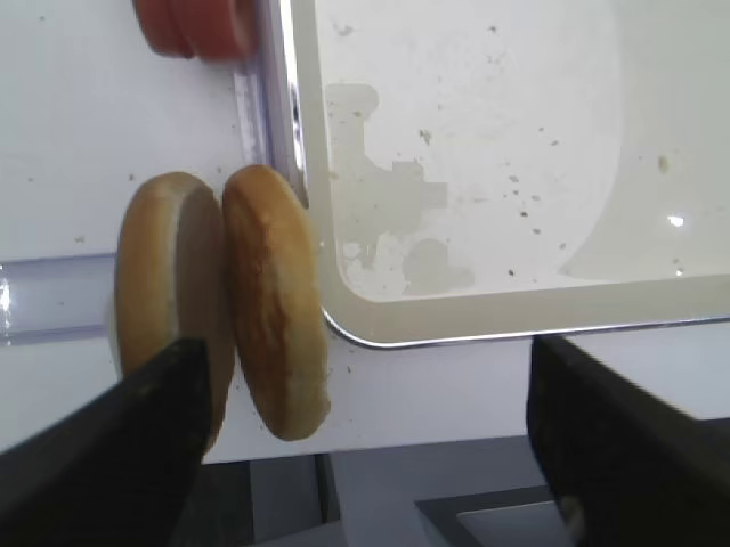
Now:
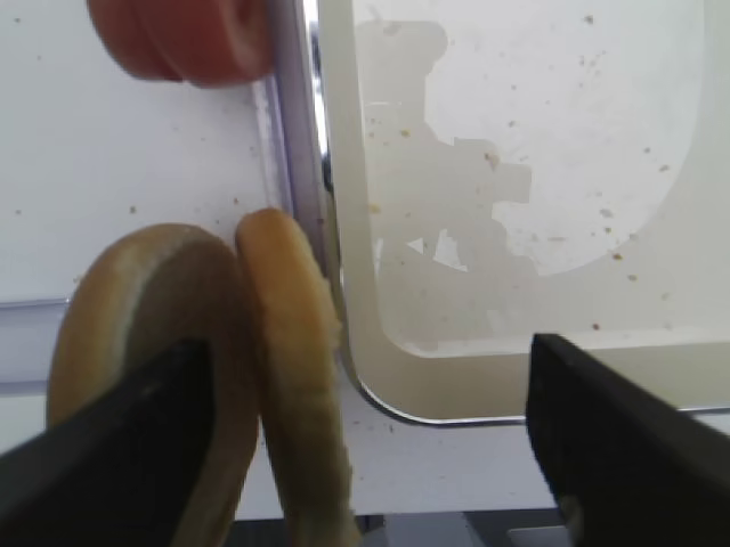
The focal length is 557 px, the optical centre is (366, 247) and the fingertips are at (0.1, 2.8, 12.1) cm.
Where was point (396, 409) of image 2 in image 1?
[356, 337]
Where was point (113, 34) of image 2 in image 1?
[147, 13]
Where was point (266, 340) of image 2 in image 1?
[266, 248]
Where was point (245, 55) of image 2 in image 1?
[240, 35]
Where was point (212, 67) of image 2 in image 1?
[217, 43]
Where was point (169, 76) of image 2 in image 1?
[184, 51]
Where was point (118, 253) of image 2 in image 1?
[155, 185]
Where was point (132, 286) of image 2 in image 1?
[173, 207]
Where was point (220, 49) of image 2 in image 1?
[225, 28]
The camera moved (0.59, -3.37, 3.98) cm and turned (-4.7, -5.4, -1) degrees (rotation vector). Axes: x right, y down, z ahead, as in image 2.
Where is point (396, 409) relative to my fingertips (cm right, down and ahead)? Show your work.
Same point in image 1: (356, 337)
Lens distortion: small
Corrected for the turn = (356, 337) rotated by (4.7, 5.4, 1) degrees = (407, 291)
Parallax in y = 291 - 409 = -118 px
Pixels from centre = 291 - 247 = 44 px
Depth = (focal length · move down - pixels from centre · move ahead) / parallax = (557 · (-3.37) - 44 · 3.98) / (-118) = (-1877.09 - 175.12) / (-118) = -2052.21 / (-118) = 17.4 cm
Right of the camera = (x - centre x) · depth / focal length = (396 - 366) · 17.4 / 557 = 0.9 cm
Down from the camera = (y - centre y) · depth / focal length = (409 - 247) · 17.4 / 557 = 5.1 cm
From the fingertips = (right, down, depth) - fingertips = (0.9, 5.1, 17.4) - (0.1, 2.8, 12.1) = (0.8, 2.3, 5.3) cm
If I closed now, would that point be between the fingertips? no
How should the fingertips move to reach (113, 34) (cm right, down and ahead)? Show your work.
Same point in image 1: (147, 13)
Lens distortion: small
Corrected for the turn = (147, 13) rotated by (4.7, 5.4, 1) degrees = (203, -38)
Parallax in x = 203 - 113 = 90 px
Pixels from centre = 203 - 366 = -163 px
Depth = (focal length · move right - pixels from centre · move ahead) / parallax = (557 · 0.59 - (-163) · 3.98) / 90 = (328.63 - (-648.74)) / 90 = 977.37 / 90 = 10.9 cm
Right of the camera = (x - centre x) · depth / focal length = (113 - 366) · 10.9 / 557 = -5.0 cm
Down from the camera = (y - centre y) · depth / focal length = (34 - 247) · 10.9 / 557 = -4.2 cm
From the fingertips = (right, down, depth) - fingertips = (-5.0, -4.2, 10.9) - (0.1, 2.8, 12.1) = (-5.1, -7.0, -1.2) cm
If I closed now, would that point be between the fingertips? no
